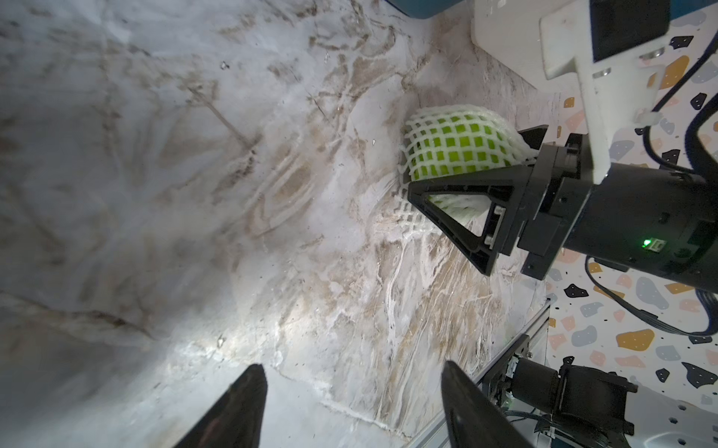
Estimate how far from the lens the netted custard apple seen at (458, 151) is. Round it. 0.19 m
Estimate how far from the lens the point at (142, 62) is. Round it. 0.10 m
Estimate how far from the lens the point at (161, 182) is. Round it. 0.11 m
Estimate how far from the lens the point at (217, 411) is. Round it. 0.07 m
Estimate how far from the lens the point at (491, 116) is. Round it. 0.19 m
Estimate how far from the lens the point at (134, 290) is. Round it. 0.10 m
